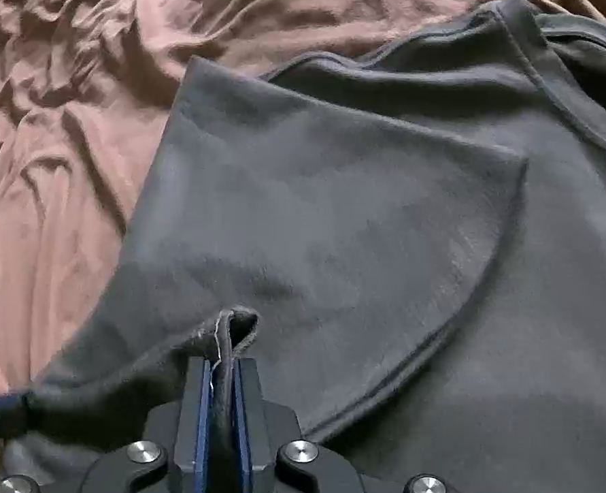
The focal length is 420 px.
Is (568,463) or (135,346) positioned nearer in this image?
(568,463)

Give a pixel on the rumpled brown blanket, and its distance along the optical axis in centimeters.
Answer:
[156, 30], 31.6 centimeters

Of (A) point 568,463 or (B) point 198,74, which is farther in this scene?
(B) point 198,74

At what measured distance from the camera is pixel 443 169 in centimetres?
17.1

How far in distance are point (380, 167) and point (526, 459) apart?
0.13 metres

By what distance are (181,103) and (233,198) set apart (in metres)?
0.08

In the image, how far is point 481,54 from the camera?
0.19 meters

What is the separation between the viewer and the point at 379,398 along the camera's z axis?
0.427 feet

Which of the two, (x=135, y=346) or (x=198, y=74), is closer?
(x=135, y=346)

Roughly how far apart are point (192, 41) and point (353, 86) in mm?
150

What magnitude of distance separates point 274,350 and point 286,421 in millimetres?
54

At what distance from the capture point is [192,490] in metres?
0.07

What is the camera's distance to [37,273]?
225 millimetres

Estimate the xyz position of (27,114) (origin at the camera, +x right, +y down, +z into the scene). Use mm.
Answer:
(-285, -147, 371)

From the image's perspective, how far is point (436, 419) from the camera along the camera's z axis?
126 mm

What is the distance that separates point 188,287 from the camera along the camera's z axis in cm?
16.6

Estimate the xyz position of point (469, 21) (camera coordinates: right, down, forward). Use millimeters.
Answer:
(99, -125, 205)

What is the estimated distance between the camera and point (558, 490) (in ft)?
0.33
